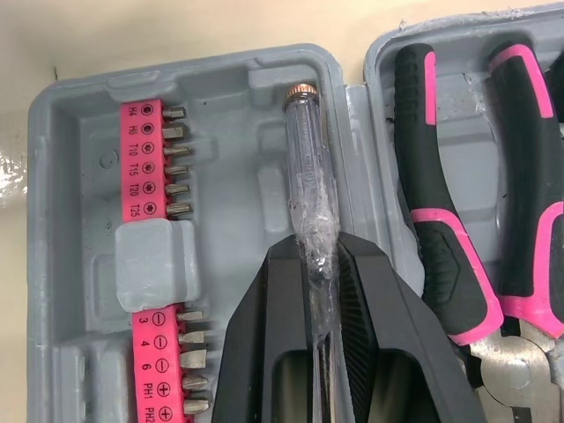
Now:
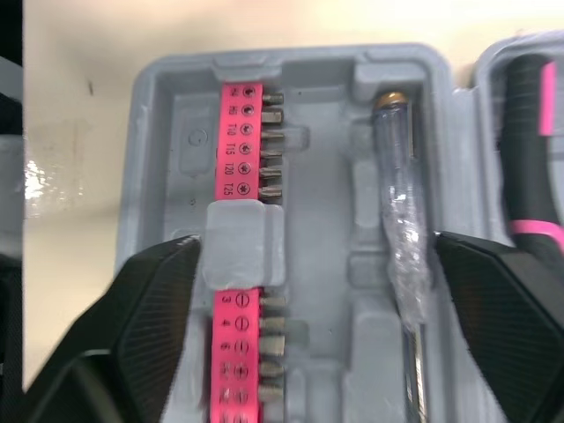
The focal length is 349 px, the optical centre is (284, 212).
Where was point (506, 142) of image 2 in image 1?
[398, 134]
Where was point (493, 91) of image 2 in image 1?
[383, 84]
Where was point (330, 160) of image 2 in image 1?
[237, 169]
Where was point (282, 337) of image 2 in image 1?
[203, 351]
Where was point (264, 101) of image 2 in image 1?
[165, 117]
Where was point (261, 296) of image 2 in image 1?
[178, 312]
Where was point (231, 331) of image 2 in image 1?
[150, 351]
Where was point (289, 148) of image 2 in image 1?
[199, 160]
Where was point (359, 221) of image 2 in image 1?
[269, 227]
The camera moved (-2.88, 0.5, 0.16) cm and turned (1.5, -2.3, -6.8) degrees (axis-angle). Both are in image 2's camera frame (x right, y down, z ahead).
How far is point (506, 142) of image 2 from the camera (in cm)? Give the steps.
Match in image 1: (398, 134)
Lens distortion: small
With the camera's turn undone = (398, 134) rotated by (-1.5, 2.3, 6.8) degrees = (421, 157)
Parallax in x = 421 − 506 = -85 px
Pixels from centre = 421 − 284 = 137 px
Depth = (focal length × move right − pixels from centre × move ahead) / parallax = (349 × (-2.88) − 137 × 0.16) / (-85) = (-1005.12 − 21.92) / (-85) = -1027.04 / (-85) = 12.1 cm
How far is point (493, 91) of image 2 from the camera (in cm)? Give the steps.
Match in image 1: (383, 84)
Lens distortion: small
With the camera's turn undone = (383, 84) rotated by (-1.5, 2.3, 6.8) degrees = (411, 106)
Parallax in x = 411 − 493 = -82 px
Pixels from centre = 411 − 284 = 127 px
Depth = (focal length × move right − pixels from centre × move ahead) / parallax = (349 × (-2.88) − 127 × 0.16) / (-82) = (-1005.12 − 20.32) / (-82) = -1025.44 / (-82) = 12.5 cm
